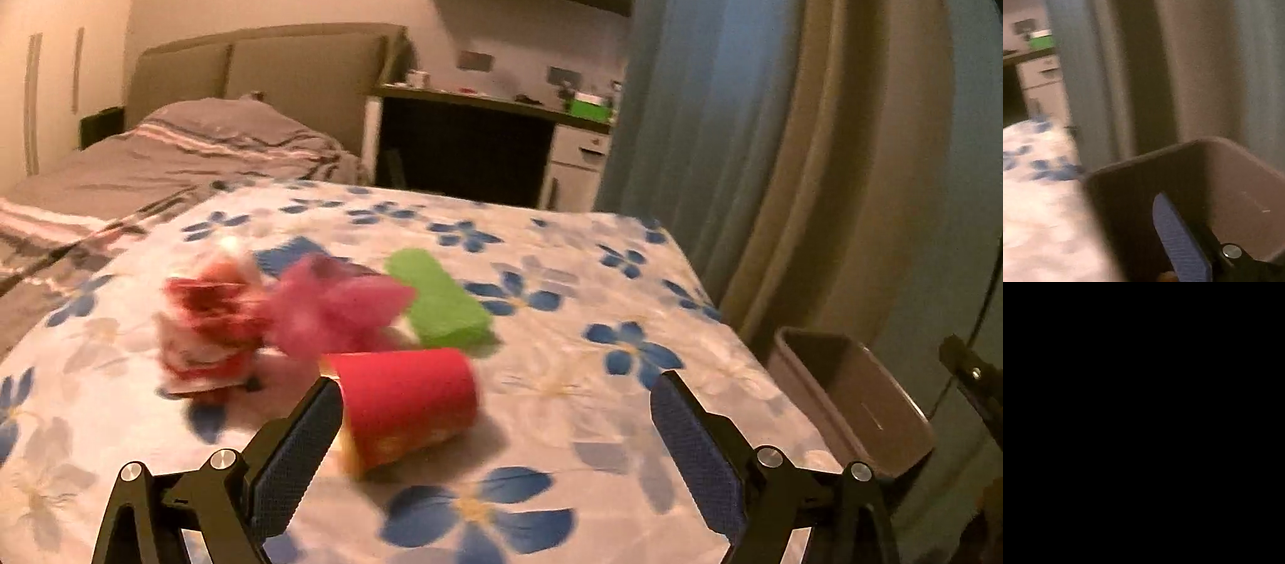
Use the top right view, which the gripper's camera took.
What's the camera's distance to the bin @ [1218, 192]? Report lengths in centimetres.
41.1cm
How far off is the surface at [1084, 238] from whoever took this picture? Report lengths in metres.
0.288m
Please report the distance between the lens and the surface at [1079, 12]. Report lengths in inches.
23.3in
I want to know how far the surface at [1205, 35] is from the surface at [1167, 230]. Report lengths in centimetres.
31.9cm
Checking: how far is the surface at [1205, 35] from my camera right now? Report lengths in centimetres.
35.6cm
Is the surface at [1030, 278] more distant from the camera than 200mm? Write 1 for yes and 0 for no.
1
